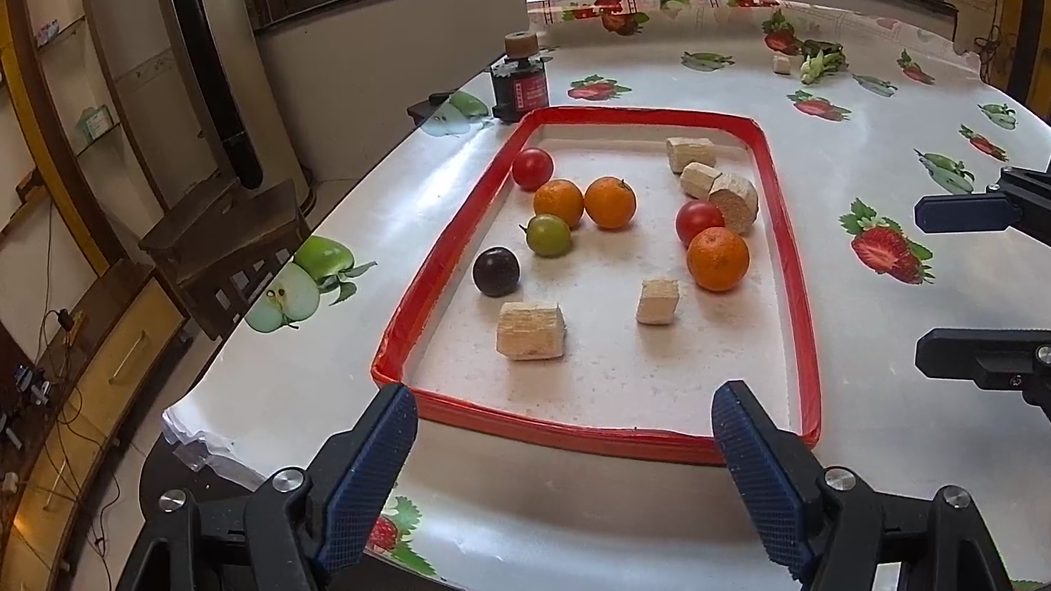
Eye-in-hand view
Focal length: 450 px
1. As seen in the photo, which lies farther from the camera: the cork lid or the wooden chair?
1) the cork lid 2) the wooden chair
2
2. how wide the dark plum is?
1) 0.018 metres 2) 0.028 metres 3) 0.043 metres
2
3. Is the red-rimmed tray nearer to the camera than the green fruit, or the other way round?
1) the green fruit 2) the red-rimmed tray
2
